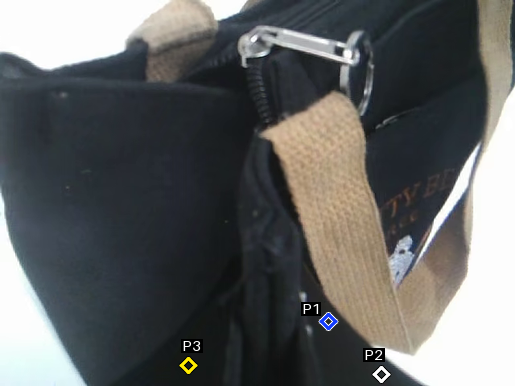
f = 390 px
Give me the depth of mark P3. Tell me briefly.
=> The camera is separated from mark P3 by 66 millimetres.
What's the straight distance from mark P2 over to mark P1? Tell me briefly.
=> The straight-line distance between mark P2 and mark P1 is 18 millimetres.
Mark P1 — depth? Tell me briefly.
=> Mark P1 appears at a camera distance of 82 millimetres.
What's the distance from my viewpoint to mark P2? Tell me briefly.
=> The camera is separated from mark P2 by 65 millimetres.
